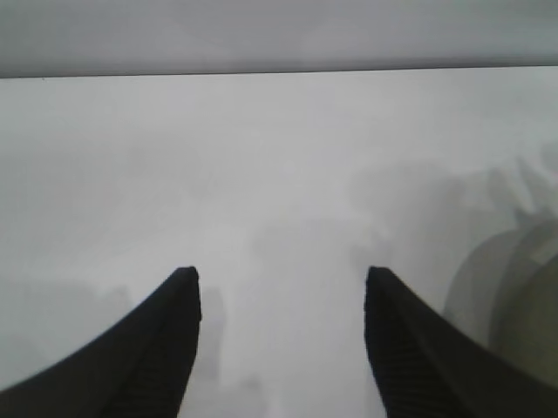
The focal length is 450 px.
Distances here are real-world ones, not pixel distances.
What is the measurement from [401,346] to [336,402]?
0.18m

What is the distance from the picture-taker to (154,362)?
8.4cm

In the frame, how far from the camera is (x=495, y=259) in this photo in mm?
333

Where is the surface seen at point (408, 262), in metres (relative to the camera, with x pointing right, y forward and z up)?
(0.085, 0.308, -0.045)

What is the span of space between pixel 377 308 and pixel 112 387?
64 mm

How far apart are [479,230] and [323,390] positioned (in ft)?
0.58

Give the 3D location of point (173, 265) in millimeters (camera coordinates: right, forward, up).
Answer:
(-63, 257, -39)

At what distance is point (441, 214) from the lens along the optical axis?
0.34 m

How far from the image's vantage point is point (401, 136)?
357mm

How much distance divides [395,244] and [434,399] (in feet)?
0.80

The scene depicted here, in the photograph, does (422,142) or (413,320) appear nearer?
(413,320)

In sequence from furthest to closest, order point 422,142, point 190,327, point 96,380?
1. point 422,142
2. point 190,327
3. point 96,380

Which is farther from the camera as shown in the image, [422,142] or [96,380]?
[422,142]

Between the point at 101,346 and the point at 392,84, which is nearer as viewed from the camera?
the point at 101,346

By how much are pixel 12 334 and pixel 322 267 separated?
0.552 feet

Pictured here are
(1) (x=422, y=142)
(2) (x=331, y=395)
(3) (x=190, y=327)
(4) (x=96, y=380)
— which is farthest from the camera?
(1) (x=422, y=142)

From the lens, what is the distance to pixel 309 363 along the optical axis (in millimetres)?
256

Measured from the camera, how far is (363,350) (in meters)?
0.27

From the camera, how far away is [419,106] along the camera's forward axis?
378mm

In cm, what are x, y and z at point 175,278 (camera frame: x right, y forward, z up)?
(-2.7, 11.1, -2.0)

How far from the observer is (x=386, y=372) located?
105 millimetres

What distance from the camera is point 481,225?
1.130 ft

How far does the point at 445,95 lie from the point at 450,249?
144mm
